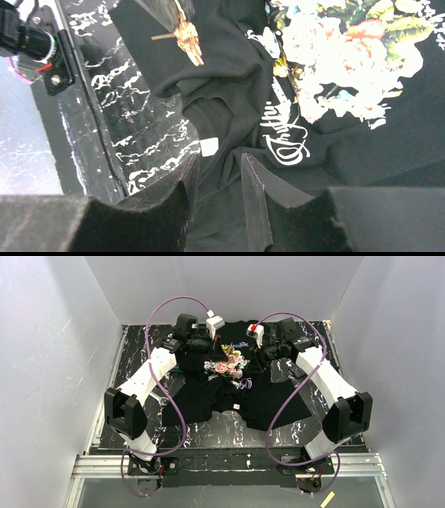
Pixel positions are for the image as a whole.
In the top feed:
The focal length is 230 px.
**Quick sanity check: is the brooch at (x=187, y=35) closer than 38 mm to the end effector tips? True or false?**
false

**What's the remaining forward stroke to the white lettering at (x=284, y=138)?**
11.5 cm

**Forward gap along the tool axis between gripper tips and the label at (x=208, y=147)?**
12.7 cm

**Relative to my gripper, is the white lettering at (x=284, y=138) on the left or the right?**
right

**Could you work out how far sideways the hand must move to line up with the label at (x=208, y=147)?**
left 1.8 cm

